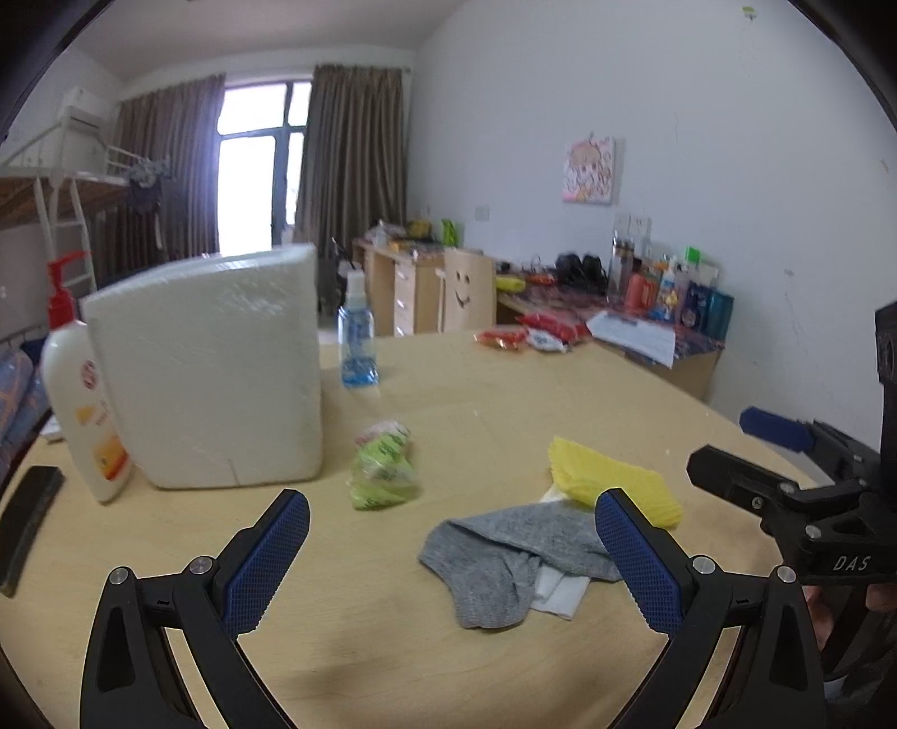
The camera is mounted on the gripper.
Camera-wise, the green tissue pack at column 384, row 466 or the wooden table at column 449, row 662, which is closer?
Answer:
wooden table
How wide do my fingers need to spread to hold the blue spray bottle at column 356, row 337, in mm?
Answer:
39
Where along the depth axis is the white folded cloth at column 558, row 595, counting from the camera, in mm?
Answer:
168
